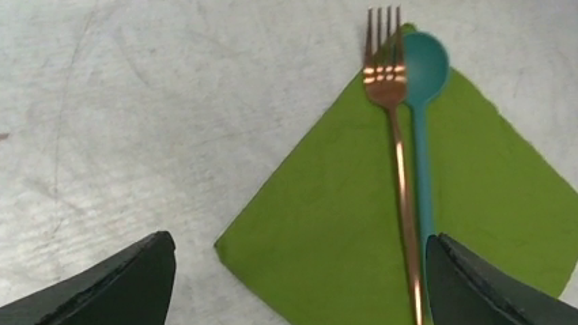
1. Say how far the tool tip is from the copper fork @ 385,75. A rough figure will do.
0.21 metres.
2. Are my fingertips within 0.3 metres of the paper napkin @ 323,218? (yes/no)
Yes.
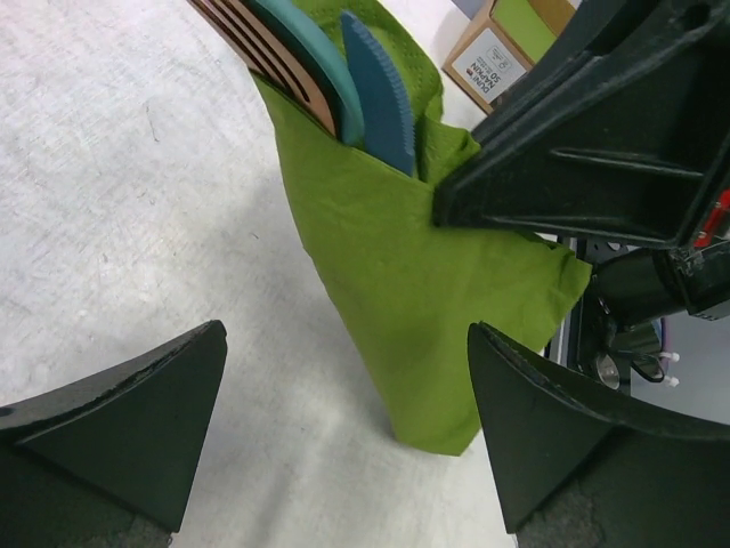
3. Say how far the tool tip is from the knife blade. A rough figure will do.
0.07 metres.
4. Are my fingertips within 0.05 metres of the napkin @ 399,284? (yes/no)
Yes.
